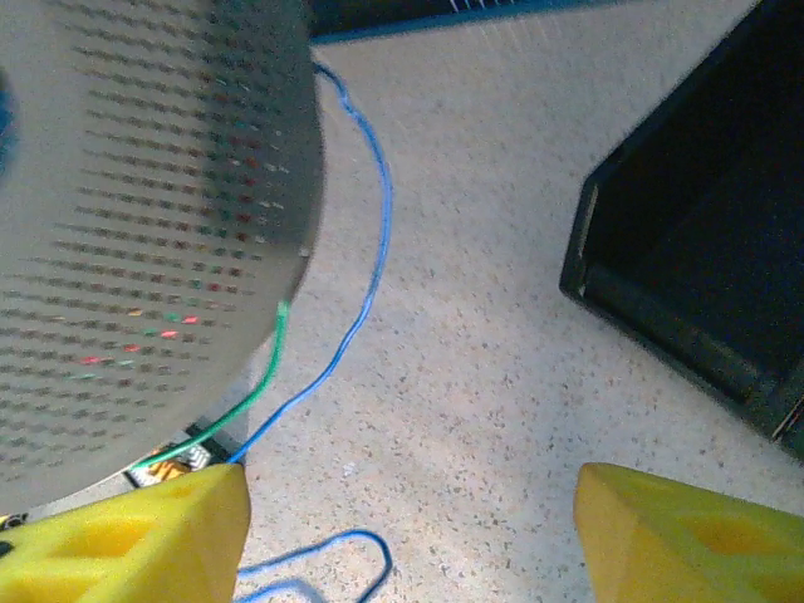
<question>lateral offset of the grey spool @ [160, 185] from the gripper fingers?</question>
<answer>2.4 inches to the left.</answer>
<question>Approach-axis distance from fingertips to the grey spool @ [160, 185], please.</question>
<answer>About 2.0 inches, forward only.</answer>
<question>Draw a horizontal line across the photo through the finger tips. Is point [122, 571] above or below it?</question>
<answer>Point [122, 571] appears below the finger tips in the photo.</answer>
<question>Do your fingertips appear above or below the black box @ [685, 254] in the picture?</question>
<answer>The fingertips appear below the black box @ [685, 254] in the picture.</answer>
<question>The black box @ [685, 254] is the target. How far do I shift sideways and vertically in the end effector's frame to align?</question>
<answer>You'd move 6.0 inches to the right and 0.8 inches down.</answer>
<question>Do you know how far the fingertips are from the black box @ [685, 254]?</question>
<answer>Looks like 9.5 inches.</answer>
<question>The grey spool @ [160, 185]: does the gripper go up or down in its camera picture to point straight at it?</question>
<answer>Move up in the image.</answer>
